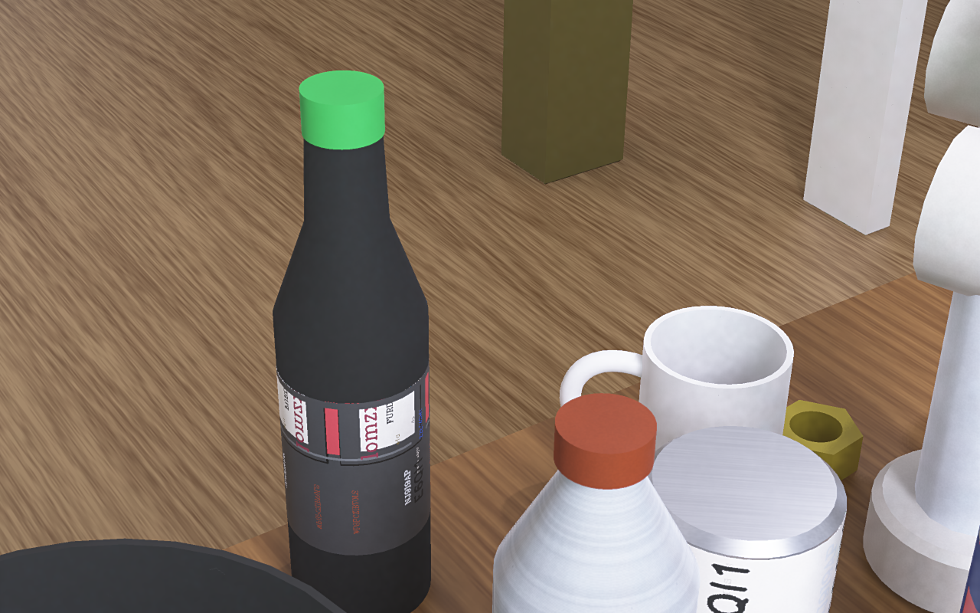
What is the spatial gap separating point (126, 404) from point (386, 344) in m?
1.298

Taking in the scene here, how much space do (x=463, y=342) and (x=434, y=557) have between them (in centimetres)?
125.0

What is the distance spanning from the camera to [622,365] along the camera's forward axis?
70.4 cm

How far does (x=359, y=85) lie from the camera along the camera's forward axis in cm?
55.5

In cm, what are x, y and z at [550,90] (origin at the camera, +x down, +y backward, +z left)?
(-30.5, -221.4, -8.6)

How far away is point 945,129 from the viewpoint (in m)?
2.472

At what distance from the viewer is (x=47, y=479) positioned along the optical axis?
1.698 m

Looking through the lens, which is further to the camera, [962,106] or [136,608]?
[962,106]

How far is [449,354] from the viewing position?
6.278ft

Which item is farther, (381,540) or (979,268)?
(381,540)

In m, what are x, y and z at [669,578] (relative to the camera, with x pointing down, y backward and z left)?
(0.082, -0.469, -0.054)

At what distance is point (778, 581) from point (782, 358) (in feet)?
0.600

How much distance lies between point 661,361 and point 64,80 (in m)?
2.057

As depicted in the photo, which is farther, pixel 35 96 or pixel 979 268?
pixel 35 96

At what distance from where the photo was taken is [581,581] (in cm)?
46.1

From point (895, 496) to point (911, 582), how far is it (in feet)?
0.125

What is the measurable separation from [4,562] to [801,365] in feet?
1.473

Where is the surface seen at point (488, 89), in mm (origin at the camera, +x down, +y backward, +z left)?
(-358, -2579, 2)

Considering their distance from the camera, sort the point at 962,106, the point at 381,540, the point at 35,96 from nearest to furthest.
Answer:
the point at 381,540, the point at 962,106, the point at 35,96

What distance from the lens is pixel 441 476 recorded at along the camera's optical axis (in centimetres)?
73.8

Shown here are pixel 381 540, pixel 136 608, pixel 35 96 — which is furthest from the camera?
pixel 35 96

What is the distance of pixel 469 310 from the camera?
199.9cm

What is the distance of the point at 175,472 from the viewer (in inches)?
67.36
